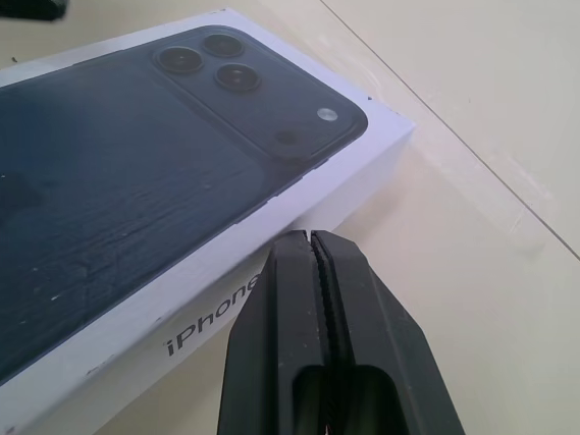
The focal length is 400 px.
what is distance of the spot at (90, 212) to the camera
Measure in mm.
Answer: 89 mm
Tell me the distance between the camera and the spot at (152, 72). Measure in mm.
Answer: 126 mm
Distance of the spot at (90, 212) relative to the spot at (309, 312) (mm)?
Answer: 56 mm
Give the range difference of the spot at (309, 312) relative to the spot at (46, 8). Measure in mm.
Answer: -46 mm
